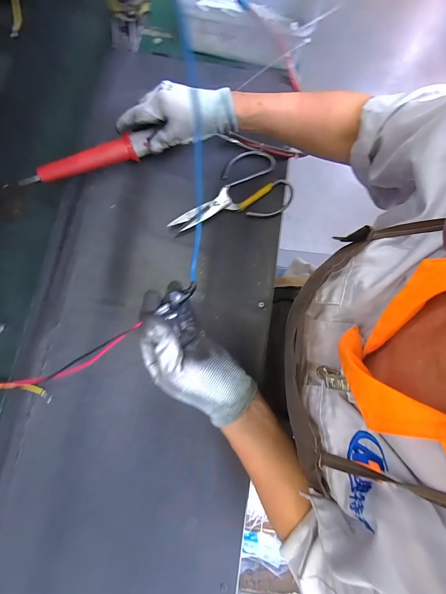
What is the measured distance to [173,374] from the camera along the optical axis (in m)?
0.259

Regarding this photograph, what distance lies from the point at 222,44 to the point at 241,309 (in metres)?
0.453

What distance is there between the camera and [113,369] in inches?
14.58

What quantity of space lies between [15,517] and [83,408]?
0.137 m

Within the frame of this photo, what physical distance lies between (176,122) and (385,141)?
0.253 meters

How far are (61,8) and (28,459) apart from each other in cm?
76.0

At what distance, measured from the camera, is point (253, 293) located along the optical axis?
397 mm

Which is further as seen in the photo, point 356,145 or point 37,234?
point 37,234

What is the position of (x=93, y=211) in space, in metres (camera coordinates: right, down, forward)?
(-0.203, -0.134, 0.416)

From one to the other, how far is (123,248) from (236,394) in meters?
0.274

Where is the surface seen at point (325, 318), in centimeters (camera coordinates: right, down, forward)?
(9.7, 2.1, 25.2)

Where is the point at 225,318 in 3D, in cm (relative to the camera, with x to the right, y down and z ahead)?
(0.4, 3.2, 38.9)

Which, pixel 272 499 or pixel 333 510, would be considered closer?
pixel 333 510

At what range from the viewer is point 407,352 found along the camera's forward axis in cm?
18.9

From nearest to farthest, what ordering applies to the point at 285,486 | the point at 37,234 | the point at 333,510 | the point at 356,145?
the point at 333,510 → the point at 285,486 → the point at 356,145 → the point at 37,234

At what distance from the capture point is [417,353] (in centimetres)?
18.1

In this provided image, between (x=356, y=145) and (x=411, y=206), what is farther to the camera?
(x=356, y=145)

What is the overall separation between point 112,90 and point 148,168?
18.5cm

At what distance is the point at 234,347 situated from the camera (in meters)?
0.378

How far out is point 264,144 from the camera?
1.417 feet

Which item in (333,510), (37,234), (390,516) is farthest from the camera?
(37,234)

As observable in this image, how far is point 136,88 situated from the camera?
18.98 inches

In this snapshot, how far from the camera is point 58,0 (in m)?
0.491
